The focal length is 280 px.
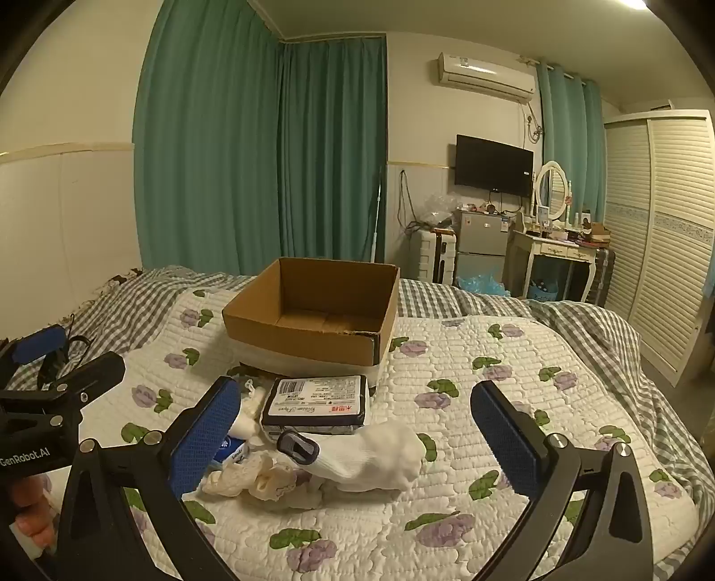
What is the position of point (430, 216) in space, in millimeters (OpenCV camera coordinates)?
(525, -598, 1873)

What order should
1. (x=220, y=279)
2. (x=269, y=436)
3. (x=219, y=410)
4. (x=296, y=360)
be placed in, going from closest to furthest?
(x=219, y=410), (x=269, y=436), (x=296, y=360), (x=220, y=279)

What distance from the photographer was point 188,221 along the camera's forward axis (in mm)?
1099

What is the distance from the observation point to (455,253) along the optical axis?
186.6 cm

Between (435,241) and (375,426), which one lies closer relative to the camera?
(375,426)

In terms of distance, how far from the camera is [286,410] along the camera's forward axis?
27.3 cm

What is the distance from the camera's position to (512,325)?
0.464 meters

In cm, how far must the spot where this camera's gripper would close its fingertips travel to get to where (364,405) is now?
16.6

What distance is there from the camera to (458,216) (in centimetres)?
182.2

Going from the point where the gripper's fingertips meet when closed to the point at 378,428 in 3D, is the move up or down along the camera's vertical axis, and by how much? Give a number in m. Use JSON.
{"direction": "down", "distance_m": 0.080}

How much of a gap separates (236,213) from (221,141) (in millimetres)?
472

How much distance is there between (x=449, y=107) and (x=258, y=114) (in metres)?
1.504

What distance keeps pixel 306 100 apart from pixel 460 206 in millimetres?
1570

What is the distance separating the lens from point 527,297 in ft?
6.301

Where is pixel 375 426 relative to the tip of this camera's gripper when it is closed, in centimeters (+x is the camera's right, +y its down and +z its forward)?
(1.6, 8.0, 10.8)

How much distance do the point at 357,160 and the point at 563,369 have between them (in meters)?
2.183

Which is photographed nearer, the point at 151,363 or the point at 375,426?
the point at 375,426

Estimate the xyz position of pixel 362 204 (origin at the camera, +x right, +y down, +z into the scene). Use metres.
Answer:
(0.048, -0.793, 2.202)

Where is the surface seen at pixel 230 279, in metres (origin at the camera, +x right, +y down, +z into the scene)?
(-0.351, -0.057, 0.710)

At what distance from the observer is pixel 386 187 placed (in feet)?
6.942

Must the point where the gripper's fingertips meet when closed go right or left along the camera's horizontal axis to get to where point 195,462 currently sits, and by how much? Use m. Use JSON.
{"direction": "left", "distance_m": 0.051}

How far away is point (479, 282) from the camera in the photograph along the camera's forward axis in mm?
1679

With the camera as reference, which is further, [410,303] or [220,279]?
[220,279]

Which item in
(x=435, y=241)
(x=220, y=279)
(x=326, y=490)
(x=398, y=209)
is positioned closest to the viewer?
(x=326, y=490)

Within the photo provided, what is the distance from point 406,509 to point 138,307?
56.1 centimetres

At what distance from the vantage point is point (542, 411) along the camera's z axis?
28.1cm

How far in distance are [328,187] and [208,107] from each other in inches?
49.45
